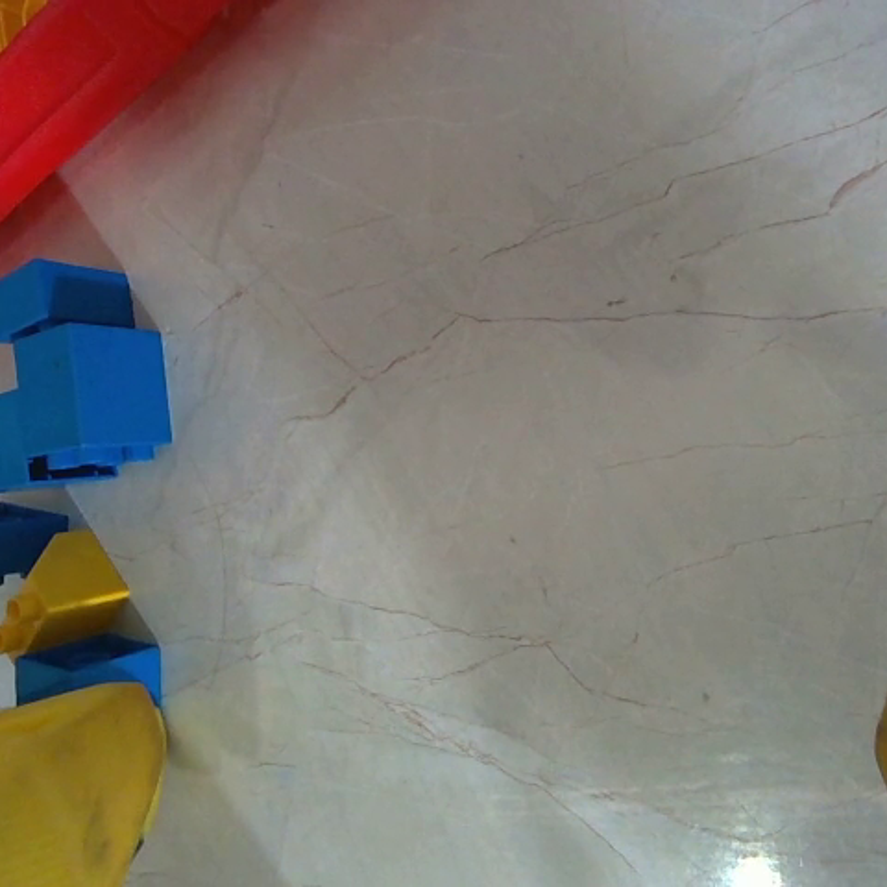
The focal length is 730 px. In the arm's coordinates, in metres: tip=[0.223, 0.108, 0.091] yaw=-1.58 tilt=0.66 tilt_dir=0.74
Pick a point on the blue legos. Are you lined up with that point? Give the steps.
Blue legos: at (80, 388)
Going straight down, the gripper lands at: (681, 600)
Offset right in the picture ≈ -0.175 m
Offset up in the picture ≈ 0.055 m
Picture right, in the arm's axes = (cos(yaw), sin(yaw)) = (cos(-1.58), sin(-1.58)) = (-0.009, -1.000)
Picture up, in the arm's axes = (-sin(yaw), cos(yaw)) = (1.000, -0.009)
Move = offset right × picture right + offset up × picture up = -0.175 × (-0.009, -1.000) + 0.055 × (1.000, -0.009) = (0.057, 0.175) m
Target = tip + move = (0.223, 0.108) + (0.057, 0.175) = (0.280, 0.283) m
Length of the move = √(0.057² + 0.175²) = 0.184 m
Lined up (within 0.02 m)? 0.184 ≥ 0.02, so no
